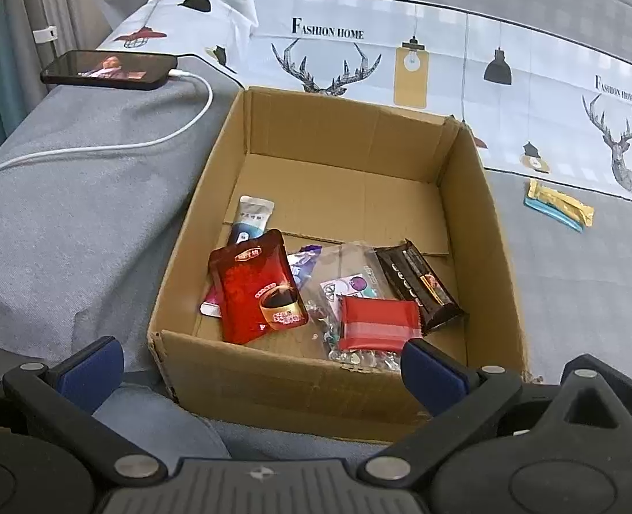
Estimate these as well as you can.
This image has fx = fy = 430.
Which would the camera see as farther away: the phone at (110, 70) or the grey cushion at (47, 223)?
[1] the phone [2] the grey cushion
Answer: 1
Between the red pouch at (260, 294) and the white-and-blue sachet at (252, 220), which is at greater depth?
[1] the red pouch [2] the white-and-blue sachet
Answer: 2
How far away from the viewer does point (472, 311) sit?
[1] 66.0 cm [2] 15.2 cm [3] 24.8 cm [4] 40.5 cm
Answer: 4
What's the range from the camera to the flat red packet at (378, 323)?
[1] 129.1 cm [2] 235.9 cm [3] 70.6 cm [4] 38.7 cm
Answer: 4
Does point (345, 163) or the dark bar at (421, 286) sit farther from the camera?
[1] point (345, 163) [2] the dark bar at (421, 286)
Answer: 1
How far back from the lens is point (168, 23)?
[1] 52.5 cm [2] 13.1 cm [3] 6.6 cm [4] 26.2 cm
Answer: 1
